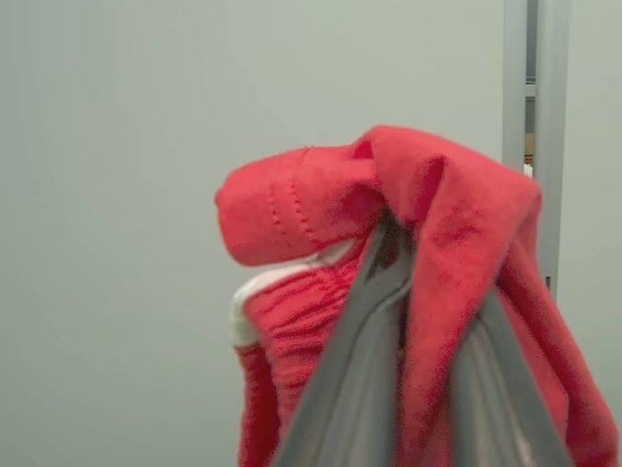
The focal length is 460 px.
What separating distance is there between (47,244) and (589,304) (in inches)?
26.56

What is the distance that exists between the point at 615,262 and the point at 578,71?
0.259 metres

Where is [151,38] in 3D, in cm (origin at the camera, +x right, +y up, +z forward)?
(-17.8, 21.9, 53.5)

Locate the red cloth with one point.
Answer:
(425,212)

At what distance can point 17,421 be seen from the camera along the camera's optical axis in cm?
63.8

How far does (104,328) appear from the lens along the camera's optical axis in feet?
1.991

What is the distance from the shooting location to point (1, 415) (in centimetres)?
63.7

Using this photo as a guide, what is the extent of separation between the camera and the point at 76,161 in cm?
56.8

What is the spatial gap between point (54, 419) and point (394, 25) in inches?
24.75

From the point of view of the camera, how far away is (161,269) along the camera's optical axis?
0.588 metres

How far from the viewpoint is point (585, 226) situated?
53.5 centimetres

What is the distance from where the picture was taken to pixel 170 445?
0.636m

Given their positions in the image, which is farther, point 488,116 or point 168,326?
point 168,326

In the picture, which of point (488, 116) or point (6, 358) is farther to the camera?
point (6, 358)

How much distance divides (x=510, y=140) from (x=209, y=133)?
1.195ft

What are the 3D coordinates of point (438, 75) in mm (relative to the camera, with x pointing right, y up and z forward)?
(151, 189, 517)

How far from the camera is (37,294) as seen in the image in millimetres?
601
